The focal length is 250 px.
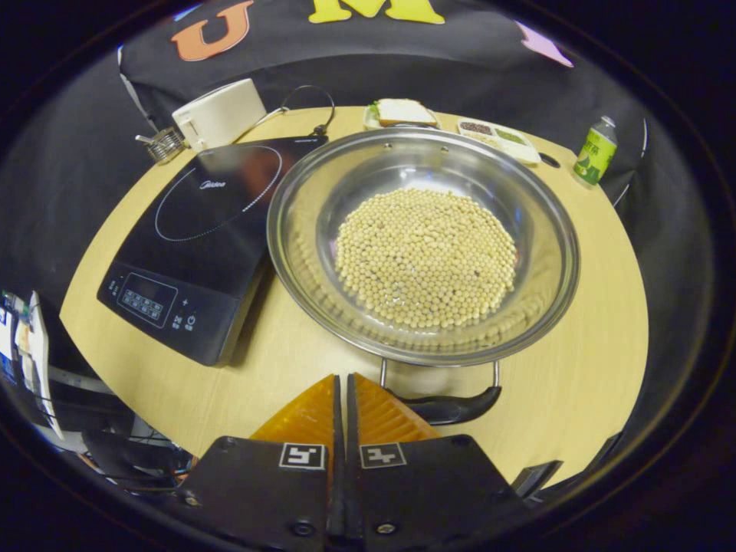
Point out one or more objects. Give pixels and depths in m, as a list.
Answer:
- beans (426, 257): 0.238 m

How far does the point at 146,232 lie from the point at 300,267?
24.2 centimetres

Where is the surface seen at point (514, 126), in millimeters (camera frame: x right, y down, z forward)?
(463, -508, 513)

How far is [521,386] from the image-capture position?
179 mm

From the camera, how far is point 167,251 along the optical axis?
20.6 cm

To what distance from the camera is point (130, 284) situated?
0.185 meters

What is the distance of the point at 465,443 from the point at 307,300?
137 mm

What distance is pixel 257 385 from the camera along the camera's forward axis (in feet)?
0.626

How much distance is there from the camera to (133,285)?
18.4 cm

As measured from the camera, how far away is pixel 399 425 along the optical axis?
86 mm

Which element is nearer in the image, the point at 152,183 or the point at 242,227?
the point at 242,227

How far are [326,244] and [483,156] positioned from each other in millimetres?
219

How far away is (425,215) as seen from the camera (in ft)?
0.859

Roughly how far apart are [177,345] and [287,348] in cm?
10.4

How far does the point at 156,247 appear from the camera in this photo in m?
0.209

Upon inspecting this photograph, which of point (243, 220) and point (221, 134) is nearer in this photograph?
point (243, 220)

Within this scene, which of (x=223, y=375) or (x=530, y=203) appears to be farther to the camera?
(x=530, y=203)

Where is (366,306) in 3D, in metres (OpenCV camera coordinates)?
(-0.001, 0.030, 0.214)
